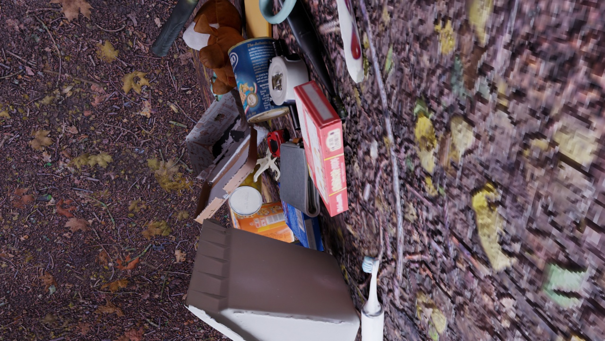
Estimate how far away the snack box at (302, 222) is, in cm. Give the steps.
Opposite edges: (283, 200), (316, 250)
Physical span parallel to the image plane ≈ 10.3 cm
Span in pixels = √((316 − 283)² + (250 − 200)²) = 60 px
Focal length ≈ 430 px
Distance = focal length × physical span ÷ span in pixels = 430 × 10.3 ÷ 60 = 73.8 cm
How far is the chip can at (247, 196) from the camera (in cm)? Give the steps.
Opposite edges: (244, 181), (244, 216)
Physical span parallel to the image plane ≈ 7.9 cm
Span in pixels = 216 − 181 = 35 px
Distance = focal length × physical span ÷ span in pixels = 430 × 7.9 ÷ 35 = 97.1 cm
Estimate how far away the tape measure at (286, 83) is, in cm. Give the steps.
Opposite edges: (282, 55), (282, 105)
Physical span parallel to the image plane ≈ 6.5 cm
Span in pixels = 105 − 55 = 50 px
Distance = focal length × physical span ÷ span in pixels = 430 × 6.5 ÷ 50 = 55.9 cm
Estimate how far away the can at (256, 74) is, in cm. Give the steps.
Opposite edges: (249, 39), (266, 120)
Physical span parallel to the image plane ≈ 12.5 cm
Span in pixels = √((266 − 249)² + (120 − 39)²) = 83 px
Distance = focal length × physical span ÷ span in pixels = 430 × 12.5 ÷ 83 = 64.8 cm
